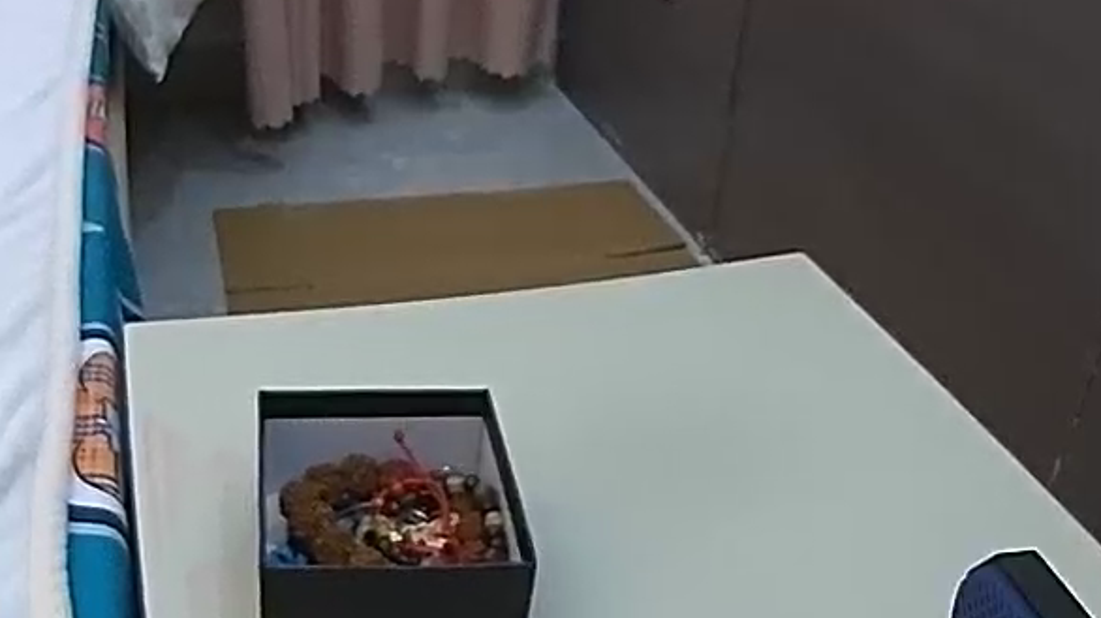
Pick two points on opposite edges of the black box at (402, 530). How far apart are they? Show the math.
Actual size ≈ 11.6 cm
Opposite edges: (257, 532), (526, 529)
Apparent size = √((526 − 257)² + (532 − 529)²) = 269 px
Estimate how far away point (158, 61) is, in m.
1.412
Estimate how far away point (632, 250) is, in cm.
170.7
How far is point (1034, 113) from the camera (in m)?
1.004
